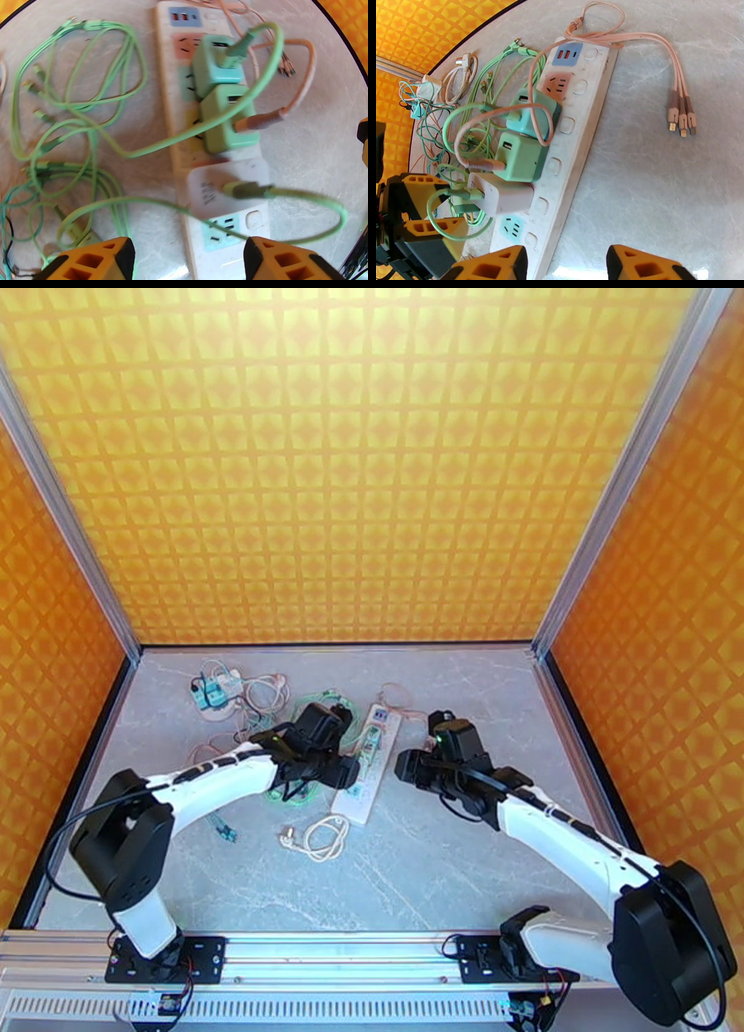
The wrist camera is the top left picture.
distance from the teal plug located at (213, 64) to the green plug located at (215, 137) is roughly 4.8 centimeters
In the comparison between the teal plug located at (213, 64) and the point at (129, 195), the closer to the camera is the teal plug located at (213, 64).
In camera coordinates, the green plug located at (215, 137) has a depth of 12.6 centimeters.
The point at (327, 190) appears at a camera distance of 20.9 centimeters.
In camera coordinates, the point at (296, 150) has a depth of 20.6 centimeters.
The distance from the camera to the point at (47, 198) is 15.1 centimeters.
